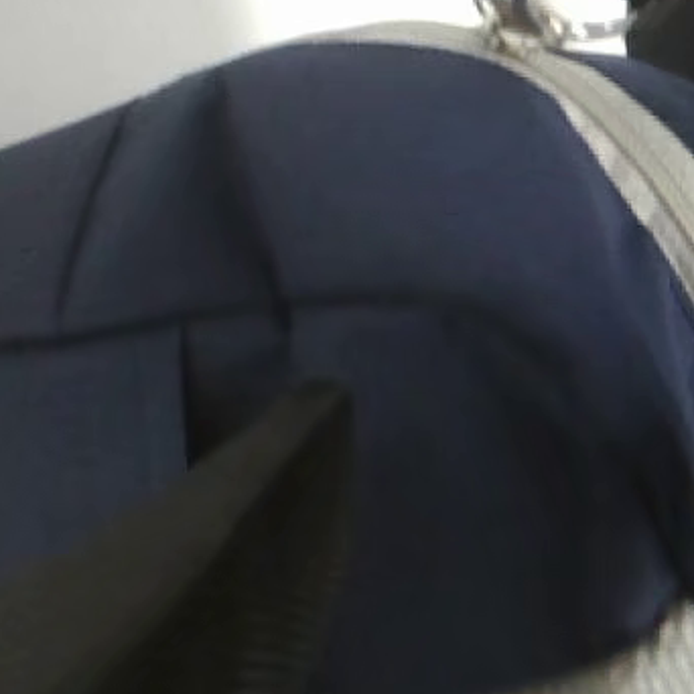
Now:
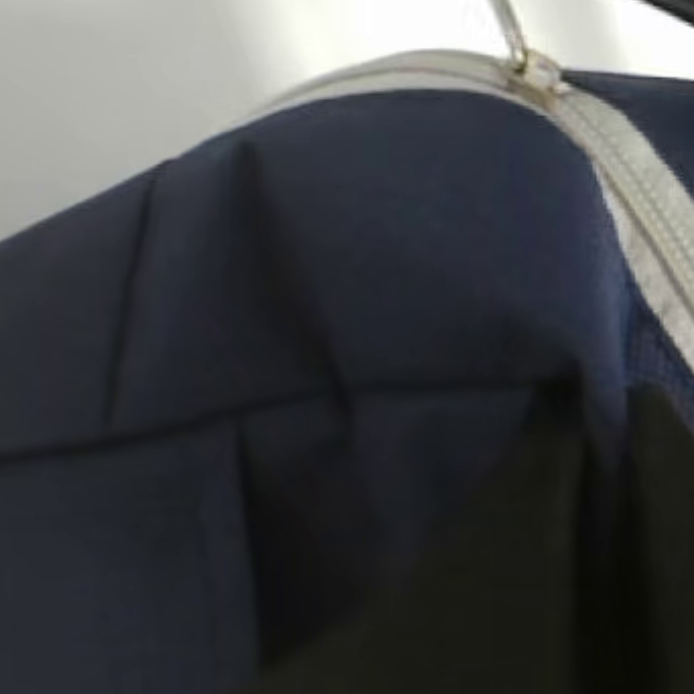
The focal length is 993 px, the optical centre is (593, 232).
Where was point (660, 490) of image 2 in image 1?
on the gripper
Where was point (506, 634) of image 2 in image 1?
on the gripper
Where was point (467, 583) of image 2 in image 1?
on the gripper
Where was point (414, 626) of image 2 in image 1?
on the gripper
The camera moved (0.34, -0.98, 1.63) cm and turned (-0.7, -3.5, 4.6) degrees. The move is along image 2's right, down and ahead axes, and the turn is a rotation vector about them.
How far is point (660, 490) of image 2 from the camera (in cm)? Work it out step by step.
Same point in image 1: it moves with the camera, so can't triangulate
Depth ~ 9.8 cm
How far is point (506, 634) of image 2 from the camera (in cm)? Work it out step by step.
Same point in image 1: it moves with the camera, so can't triangulate
Depth ~ 7.1 cm
